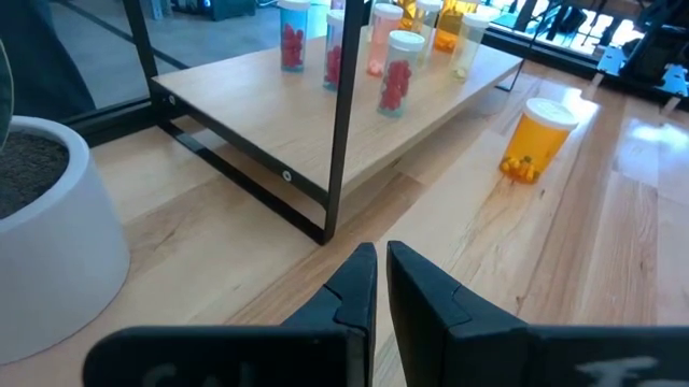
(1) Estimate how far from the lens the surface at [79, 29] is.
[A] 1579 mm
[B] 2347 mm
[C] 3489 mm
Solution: [B]
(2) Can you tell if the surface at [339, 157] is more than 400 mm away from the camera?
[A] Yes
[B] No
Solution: [B]
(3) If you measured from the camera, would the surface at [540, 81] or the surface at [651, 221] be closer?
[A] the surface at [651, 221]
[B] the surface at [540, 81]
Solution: [A]
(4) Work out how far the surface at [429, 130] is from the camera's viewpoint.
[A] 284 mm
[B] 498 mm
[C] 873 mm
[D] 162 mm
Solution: [A]
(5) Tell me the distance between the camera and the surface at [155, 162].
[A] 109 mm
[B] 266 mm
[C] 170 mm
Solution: [B]
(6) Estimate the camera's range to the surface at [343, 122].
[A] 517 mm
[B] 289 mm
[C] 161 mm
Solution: [C]
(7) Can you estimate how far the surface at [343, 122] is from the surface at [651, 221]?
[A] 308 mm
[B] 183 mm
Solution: [A]
